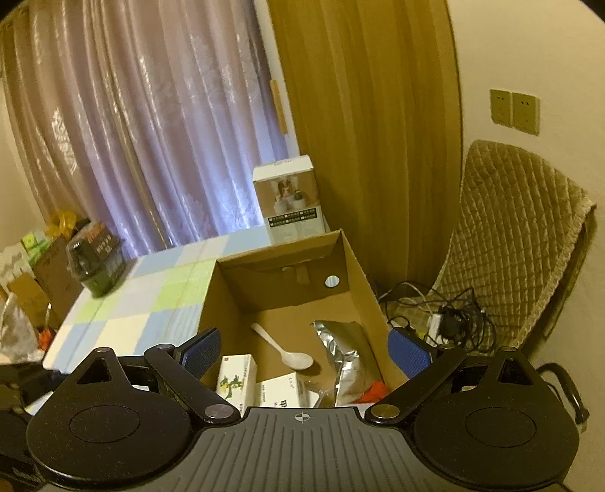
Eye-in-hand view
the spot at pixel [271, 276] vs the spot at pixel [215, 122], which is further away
The spot at pixel [215, 122] lies farther out.
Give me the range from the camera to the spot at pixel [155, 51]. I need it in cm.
I'd say 105.9 cm.
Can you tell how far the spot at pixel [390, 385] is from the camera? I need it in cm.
I'd say 28.7 cm.
